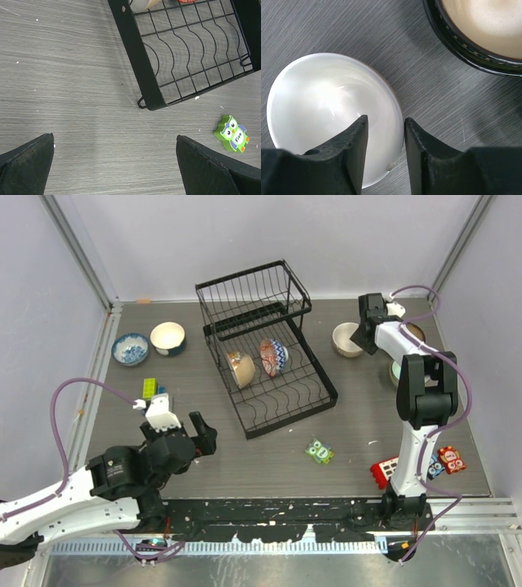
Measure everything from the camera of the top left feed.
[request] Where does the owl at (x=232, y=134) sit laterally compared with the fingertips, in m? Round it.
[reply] Right by 0.22 m.
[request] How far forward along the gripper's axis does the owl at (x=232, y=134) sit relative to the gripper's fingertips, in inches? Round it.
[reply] 6 in.
